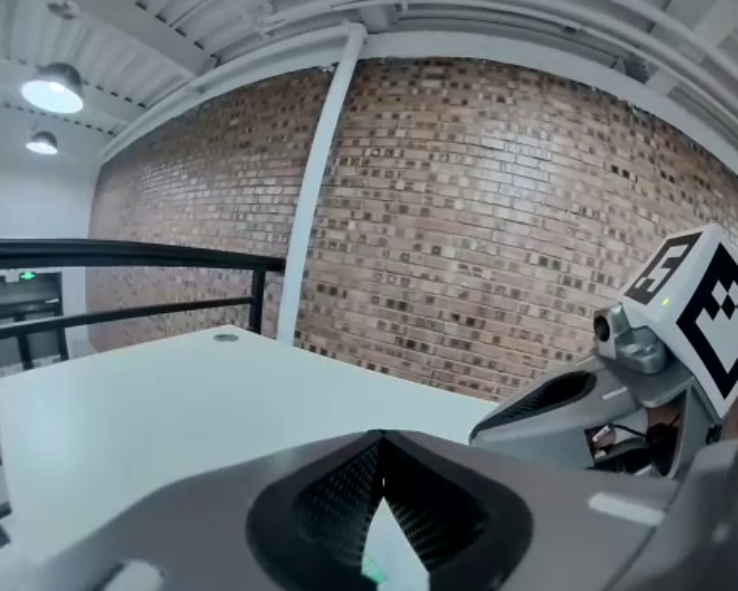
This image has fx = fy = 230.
Of the surface at x=313, y=219 and the surface at x=320, y=428, which one is farther from the camera?
Answer:
The surface at x=313, y=219.
How far away from the viewer does the surface at x=358, y=177 sit? I need it in centimetres. Round it. Write numbers in words.
Answer:
One hundred twenty-two centimetres.
Is it the case that the surface at x=278, y=214 is closer to the camera than the surface at x=313, y=185? Answer yes or no.
Answer:
No.
Tell me how far into the scene the surface at x=535, y=196 sits, measured from the camera. I need it in centimetres. Round it. Write numbers in words.
Answer:
Ninety-five centimetres.
